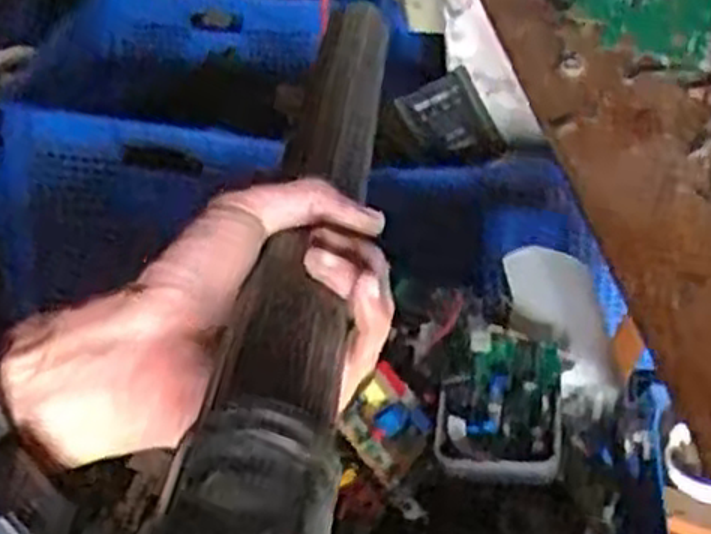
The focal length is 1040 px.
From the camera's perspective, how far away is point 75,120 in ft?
4.554

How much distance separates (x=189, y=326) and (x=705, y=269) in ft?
0.851

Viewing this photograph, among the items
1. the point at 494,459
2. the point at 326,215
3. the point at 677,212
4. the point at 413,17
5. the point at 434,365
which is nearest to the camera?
the point at 326,215

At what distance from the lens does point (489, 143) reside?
4.662 feet

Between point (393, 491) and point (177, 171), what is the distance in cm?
75.0

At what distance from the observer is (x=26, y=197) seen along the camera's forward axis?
146.3 cm

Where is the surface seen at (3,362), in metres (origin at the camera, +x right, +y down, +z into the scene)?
(-0.129, 0.035, 0.383)

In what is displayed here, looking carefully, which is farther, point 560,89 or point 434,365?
point 434,365

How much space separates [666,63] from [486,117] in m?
0.758

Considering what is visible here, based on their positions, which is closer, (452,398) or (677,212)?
(677,212)

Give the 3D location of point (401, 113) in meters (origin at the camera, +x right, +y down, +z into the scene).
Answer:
(0.063, -0.213, 1.432)

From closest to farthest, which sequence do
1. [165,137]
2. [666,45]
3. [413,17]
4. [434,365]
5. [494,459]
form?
1. [666,45]
2. [494,459]
3. [434,365]
4. [165,137]
5. [413,17]

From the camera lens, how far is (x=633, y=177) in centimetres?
57.0

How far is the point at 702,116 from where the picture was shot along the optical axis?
614mm

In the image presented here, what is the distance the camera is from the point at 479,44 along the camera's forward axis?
133.6 centimetres

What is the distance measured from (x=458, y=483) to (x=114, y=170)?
815mm

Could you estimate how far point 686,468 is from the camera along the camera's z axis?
1.289m

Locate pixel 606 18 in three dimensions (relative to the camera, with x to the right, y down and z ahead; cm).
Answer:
(16.0, -15.8, 65.5)

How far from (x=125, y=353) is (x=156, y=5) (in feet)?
5.864

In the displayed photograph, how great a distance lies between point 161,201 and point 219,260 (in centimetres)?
103.0

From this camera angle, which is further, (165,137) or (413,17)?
(413,17)

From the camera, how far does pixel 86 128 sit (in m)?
1.380

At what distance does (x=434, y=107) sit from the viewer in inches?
55.56
